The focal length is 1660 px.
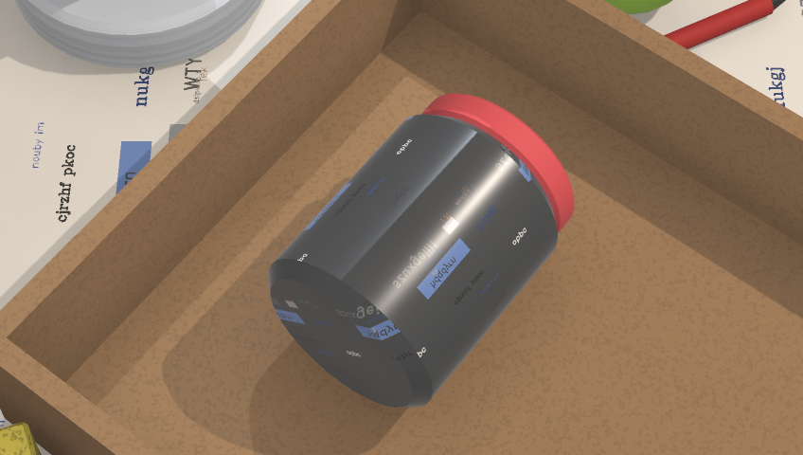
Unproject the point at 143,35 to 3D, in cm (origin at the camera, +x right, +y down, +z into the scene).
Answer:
(-12.4, -9.2, 80.0)

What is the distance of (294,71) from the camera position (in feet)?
2.482

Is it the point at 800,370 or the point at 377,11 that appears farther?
the point at 377,11

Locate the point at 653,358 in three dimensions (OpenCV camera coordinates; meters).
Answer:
(0.113, 0.059, 0.746)

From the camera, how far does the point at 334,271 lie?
2.187ft

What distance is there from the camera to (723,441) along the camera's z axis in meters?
0.726

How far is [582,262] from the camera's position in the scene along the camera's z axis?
0.771 m

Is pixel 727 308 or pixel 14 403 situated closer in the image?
pixel 14 403

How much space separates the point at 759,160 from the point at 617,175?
0.074 m

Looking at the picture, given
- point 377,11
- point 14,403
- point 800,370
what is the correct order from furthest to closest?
point 377,11, point 800,370, point 14,403

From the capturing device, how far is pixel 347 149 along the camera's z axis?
2.626 feet

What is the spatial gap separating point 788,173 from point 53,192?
341 mm

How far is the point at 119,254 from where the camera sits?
2.332 feet

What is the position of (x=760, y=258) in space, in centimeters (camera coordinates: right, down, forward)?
(16.7, 1.4, 77.3)

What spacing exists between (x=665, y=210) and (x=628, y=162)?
31 millimetres

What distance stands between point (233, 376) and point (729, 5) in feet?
1.057

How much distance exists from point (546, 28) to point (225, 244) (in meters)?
0.181

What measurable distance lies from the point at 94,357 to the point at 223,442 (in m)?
0.072

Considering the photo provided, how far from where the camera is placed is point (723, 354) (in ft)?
2.453

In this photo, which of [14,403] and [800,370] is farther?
[800,370]

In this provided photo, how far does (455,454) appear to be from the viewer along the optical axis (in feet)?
2.367

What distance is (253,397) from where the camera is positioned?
0.734m

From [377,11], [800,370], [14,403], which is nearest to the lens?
[14,403]
